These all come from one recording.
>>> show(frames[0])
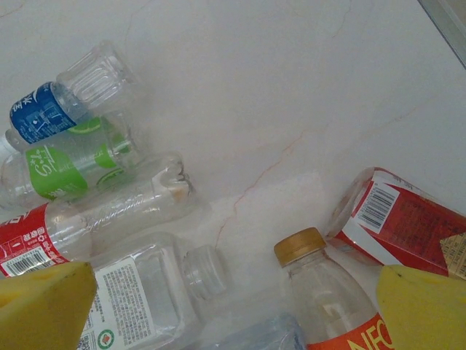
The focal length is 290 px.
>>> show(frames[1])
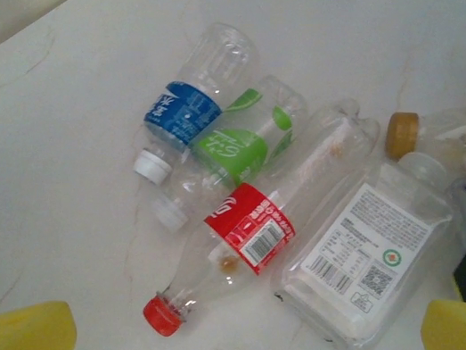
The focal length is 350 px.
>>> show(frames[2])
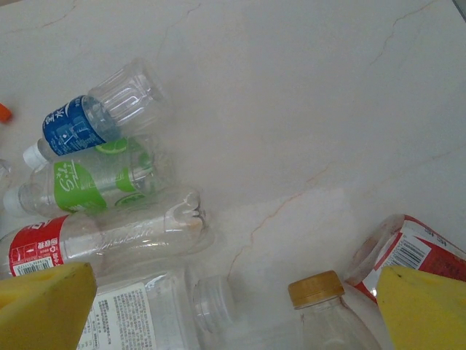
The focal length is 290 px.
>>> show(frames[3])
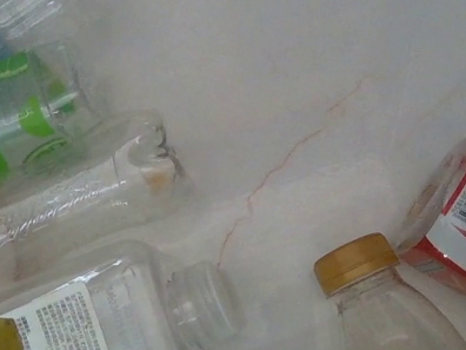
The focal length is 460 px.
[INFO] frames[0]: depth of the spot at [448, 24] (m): 0.322
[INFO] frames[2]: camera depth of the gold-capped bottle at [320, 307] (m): 0.210
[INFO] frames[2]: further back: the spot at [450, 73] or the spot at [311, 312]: spot at [450, 73]
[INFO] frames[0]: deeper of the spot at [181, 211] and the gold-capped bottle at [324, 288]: spot at [181, 211]
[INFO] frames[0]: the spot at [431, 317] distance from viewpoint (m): 0.070
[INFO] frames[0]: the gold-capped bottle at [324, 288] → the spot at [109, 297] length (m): 0.162
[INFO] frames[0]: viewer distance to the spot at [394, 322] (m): 0.086
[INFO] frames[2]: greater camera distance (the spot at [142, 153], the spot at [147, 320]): spot at [142, 153]
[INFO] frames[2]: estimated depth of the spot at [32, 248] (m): 0.234
